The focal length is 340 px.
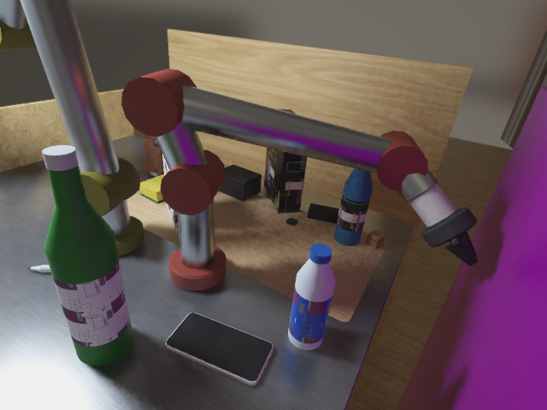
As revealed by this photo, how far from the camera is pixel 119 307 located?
449mm

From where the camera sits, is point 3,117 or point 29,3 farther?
point 3,117

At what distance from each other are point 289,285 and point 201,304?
0.166m

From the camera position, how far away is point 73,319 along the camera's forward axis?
0.423 m

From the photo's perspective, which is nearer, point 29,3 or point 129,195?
point 29,3

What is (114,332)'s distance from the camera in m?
0.455

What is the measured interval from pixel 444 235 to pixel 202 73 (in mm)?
1108

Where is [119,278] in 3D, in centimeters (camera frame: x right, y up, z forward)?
(-20.1, -9.6, 43.8)

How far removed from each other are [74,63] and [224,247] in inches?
16.66

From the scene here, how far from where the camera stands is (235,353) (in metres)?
0.491

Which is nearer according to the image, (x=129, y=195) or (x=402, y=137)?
(x=402, y=137)

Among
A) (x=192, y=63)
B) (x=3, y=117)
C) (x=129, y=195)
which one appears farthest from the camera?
(x=192, y=63)

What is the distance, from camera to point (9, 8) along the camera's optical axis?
22.98 inches

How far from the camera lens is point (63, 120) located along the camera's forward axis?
0.565 meters

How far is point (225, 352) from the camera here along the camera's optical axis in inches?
19.34

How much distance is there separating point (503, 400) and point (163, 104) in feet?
1.689

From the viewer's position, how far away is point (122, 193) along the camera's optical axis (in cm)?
63.2

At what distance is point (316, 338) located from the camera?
506mm

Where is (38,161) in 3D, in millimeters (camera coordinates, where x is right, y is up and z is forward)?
(-712, 131, 1021)

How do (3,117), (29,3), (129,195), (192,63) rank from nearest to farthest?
(29,3), (129,195), (3,117), (192,63)

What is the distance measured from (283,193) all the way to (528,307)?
1.841ft

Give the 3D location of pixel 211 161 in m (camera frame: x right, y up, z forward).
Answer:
(-0.101, 0.072, 0.548)

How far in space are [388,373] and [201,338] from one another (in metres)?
1.142
